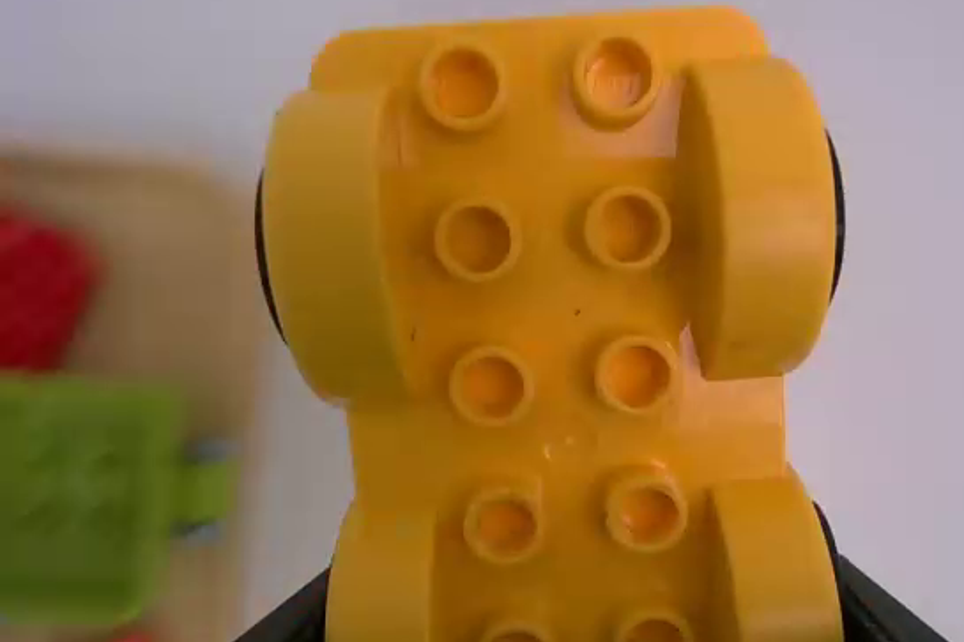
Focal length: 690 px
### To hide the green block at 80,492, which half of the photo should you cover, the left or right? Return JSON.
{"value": "left"}

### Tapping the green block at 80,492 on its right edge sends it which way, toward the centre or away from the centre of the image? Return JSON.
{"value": "away from the centre"}

